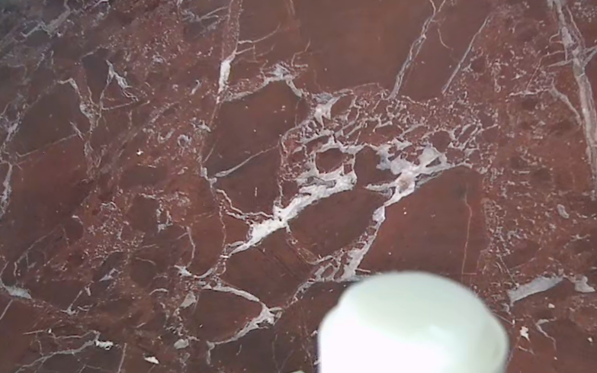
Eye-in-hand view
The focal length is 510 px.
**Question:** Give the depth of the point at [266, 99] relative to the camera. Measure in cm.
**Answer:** It's 46.8 cm away.

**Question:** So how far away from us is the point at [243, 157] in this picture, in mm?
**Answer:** The point at [243, 157] sits about 452 mm away.

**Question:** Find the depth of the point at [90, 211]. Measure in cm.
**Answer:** That's 51.6 cm.

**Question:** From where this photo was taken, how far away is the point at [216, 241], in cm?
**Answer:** It's about 42.7 cm away.

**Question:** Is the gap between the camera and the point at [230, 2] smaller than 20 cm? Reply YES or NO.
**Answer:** NO

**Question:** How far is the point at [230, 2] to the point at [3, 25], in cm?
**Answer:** Approximately 35.5 cm.

